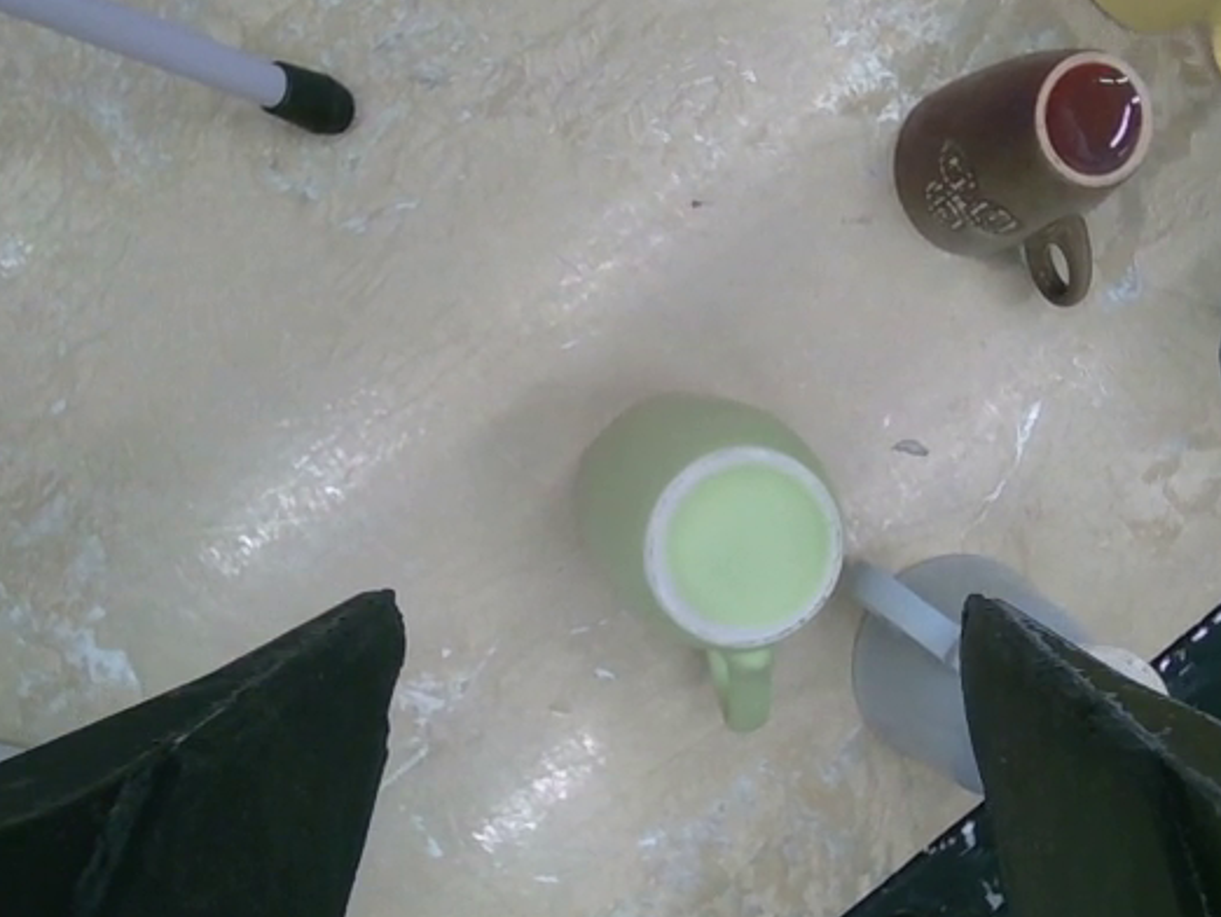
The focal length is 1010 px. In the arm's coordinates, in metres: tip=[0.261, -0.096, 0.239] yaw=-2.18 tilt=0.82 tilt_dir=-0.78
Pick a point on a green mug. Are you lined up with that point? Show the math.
Green mug: pixel (700, 494)
Where the gripper would land if lowered vertically: (606, 507)
Error right in the image ~ 0.023 m
Error up in the image ~ 0.007 m
Image right, in the arm's axes = (cos(yaw), sin(yaw)) = (cos(-2.18), sin(-2.18)) = (-0.572, -0.820)
Image up, in the arm's axes = (-sin(yaw), cos(yaw)) = (0.820, -0.572)
Move = error right * image right + error up * image up = 0.023 * (-0.572, -0.820) + 0.007 * (0.820, -0.572) = (-0.007, -0.023) m
Target = tip + move = (0.261, -0.096) + (-0.007, -0.023) = (0.254, -0.119) m
Distance to move = sqrt((-0.007)**2 + (-0.023)**2) = 0.024 m
Lined up (within 0.02 m)? 0.024 >= 0.02, so no
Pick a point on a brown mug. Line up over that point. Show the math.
Brown mug: pixel (1025, 139)
Where the gripper would land if lowered vertically: (606, 507)
Error right in the image ~ 0.128 m
Error up in the image ~ 0.115 m
Image right, in the arm's axes = (cos(yaw), sin(yaw)) = (cos(-2.18), sin(-2.18)) = (-0.572, -0.820)
Image up, in the arm's axes = (-sin(yaw), cos(yaw)) = (0.820, -0.572)
Move = error right * image right + error up * image up = 0.128 * (-0.572, -0.820) + 0.115 * (0.820, -0.572) = (0.021, -0.171) m
Target = tip + move = (0.261, -0.096) + (0.021, -0.171) = (0.282, -0.267) m
Distance to move = sqrt(0.021**2 + (-0.171)**2) = 0.172 m
Lined up already (within 0.02 m)? 0.172 >= 0.02, so no
